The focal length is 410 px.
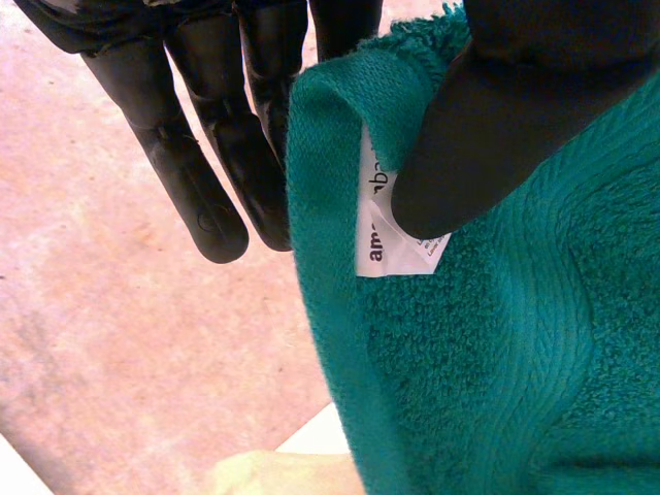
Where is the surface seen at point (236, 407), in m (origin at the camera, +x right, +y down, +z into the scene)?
(-0.153, 0.255, 0.656)

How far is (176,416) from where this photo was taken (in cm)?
63.4

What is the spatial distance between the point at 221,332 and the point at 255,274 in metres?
0.11

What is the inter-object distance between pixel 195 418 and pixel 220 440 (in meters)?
0.06

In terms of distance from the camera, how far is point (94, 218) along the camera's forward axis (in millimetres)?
617

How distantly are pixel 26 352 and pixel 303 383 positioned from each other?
1.374 ft

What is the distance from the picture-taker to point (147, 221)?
63.5cm

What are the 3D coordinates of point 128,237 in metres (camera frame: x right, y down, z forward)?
(-0.316, -0.021, 0.628)

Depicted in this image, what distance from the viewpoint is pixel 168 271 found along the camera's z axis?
640 millimetres

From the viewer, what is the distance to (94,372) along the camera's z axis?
23.96 inches

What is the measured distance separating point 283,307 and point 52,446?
0.39m

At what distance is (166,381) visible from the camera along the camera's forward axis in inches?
24.91

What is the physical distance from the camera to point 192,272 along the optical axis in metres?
0.65

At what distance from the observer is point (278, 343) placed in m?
0.68

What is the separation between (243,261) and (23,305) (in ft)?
1.07

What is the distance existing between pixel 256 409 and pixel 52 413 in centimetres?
29.9

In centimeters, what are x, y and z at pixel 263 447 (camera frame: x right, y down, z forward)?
(-11.1, 32.3, 66.3)

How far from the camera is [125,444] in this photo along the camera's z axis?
0.61m
